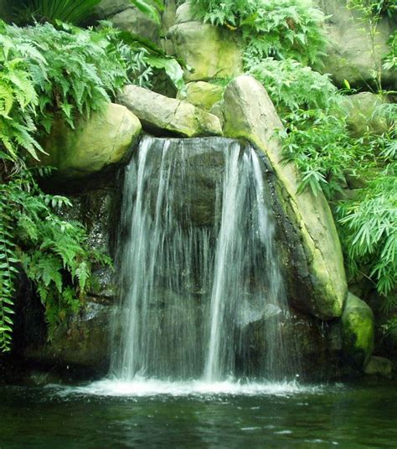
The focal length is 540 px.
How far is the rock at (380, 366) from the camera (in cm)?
640.2
